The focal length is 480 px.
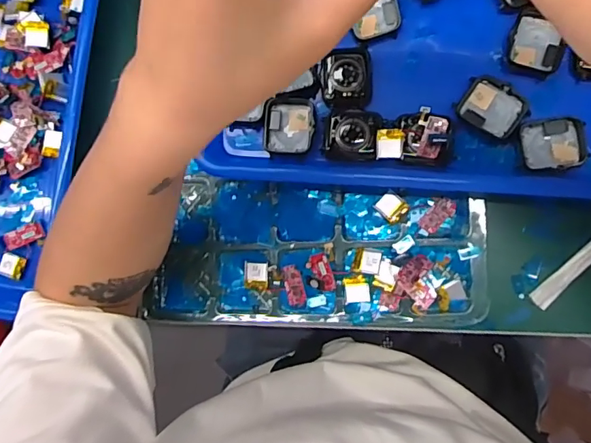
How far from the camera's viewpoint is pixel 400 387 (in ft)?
1.456

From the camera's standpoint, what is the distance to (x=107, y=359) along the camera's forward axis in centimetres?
29.0

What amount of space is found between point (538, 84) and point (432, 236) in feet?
0.429

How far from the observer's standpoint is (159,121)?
195 millimetres

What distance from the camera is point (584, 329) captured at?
33.4 centimetres

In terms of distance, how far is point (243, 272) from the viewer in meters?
0.379

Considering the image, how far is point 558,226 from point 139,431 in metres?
0.314

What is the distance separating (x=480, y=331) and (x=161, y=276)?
25.1cm

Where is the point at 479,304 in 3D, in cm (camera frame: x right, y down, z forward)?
(13.1, 5.9, 34.1)

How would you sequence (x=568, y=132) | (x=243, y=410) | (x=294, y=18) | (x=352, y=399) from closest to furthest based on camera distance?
1. (x=294, y=18)
2. (x=568, y=132)
3. (x=243, y=410)
4. (x=352, y=399)

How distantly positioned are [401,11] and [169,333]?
0.793m

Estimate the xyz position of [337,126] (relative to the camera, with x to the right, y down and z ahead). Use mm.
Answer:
(31, -69, 352)

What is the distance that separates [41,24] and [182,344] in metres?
0.716

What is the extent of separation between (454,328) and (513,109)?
0.162 meters

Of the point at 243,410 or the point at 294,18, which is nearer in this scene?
the point at 294,18

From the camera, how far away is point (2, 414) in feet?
0.867

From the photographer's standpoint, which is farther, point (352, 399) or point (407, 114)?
point (352, 399)

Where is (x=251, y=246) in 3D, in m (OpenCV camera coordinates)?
(-0.034, 0.019, 0.376)

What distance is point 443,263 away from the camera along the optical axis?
14.06 inches

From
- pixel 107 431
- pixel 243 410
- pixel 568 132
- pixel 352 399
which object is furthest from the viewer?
pixel 352 399

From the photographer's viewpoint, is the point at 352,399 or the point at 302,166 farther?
the point at 352,399

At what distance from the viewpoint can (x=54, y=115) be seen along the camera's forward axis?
1.334ft

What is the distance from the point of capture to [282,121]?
0.362 metres
